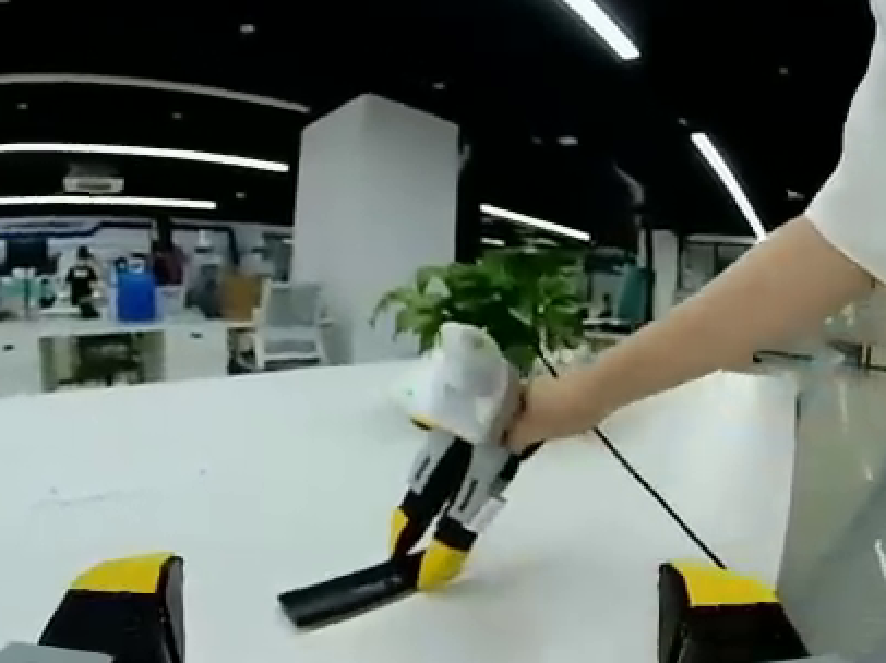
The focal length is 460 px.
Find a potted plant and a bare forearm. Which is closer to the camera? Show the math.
Potted plant: at (503, 308), depth ≈ 74.7 cm
Bare forearm: at (710, 330), depth ≈ 27.9 cm
Depths: 27.9 < 74.7
Answer: bare forearm
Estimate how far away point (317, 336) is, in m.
2.779
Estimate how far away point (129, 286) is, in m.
2.529
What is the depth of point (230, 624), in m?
0.263
